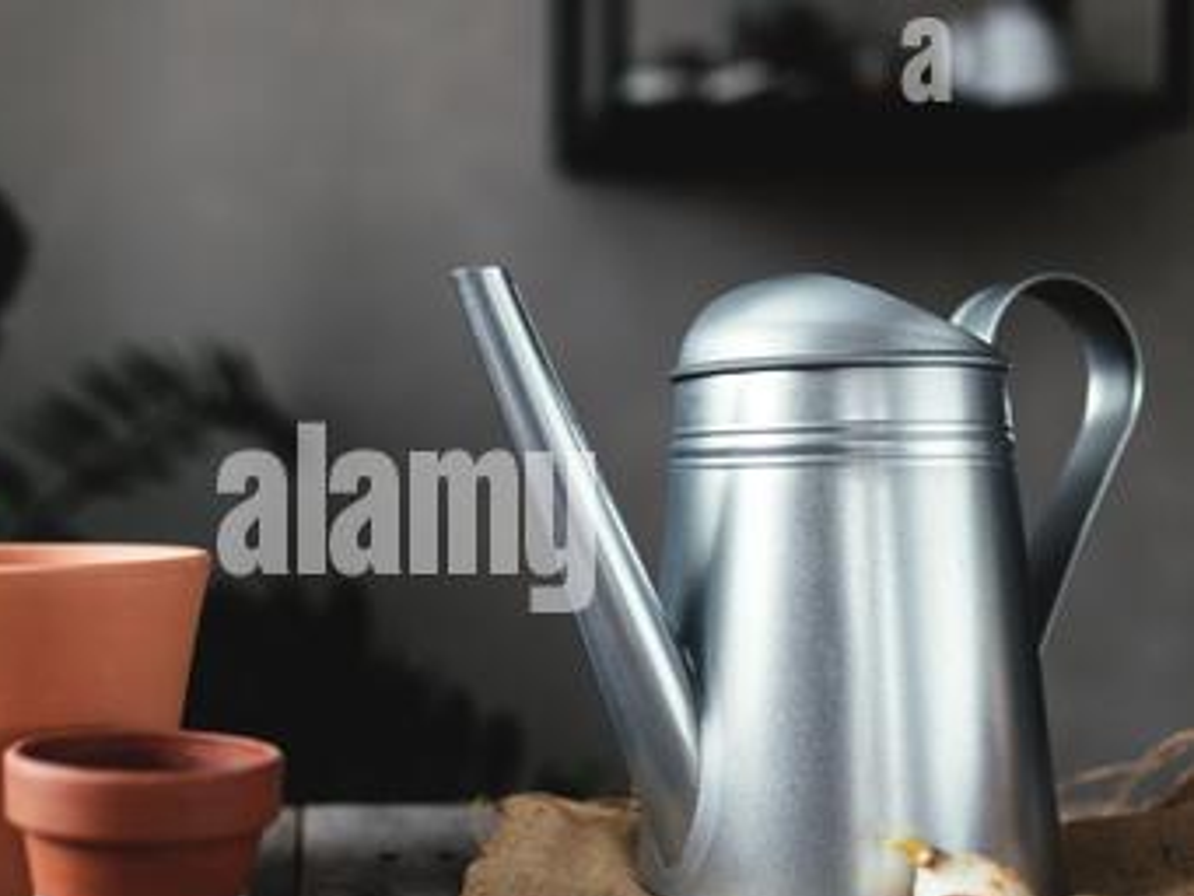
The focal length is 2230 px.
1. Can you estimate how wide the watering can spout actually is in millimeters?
approximately 31 mm
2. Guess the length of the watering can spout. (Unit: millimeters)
approximately 241 mm
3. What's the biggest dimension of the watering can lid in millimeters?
approximately 119 mm
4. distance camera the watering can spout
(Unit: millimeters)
approximately 874 mm
